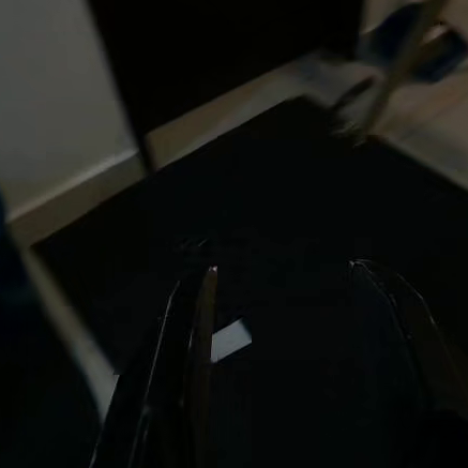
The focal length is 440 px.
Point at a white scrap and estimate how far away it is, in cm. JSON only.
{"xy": [230, 340], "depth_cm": 83.7}
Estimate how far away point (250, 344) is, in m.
0.828
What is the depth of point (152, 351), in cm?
7.6
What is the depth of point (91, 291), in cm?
93.3
